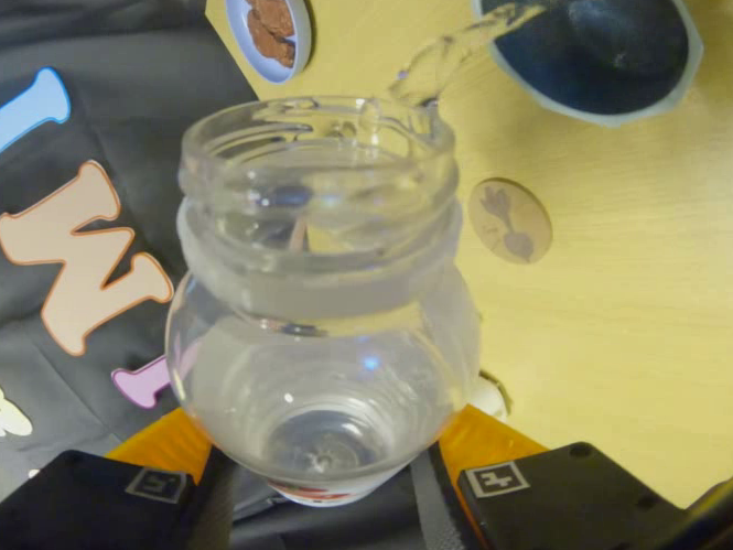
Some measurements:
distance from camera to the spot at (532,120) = 0.21 m
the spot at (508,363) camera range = 0.43 m
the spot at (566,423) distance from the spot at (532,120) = 0.41 m
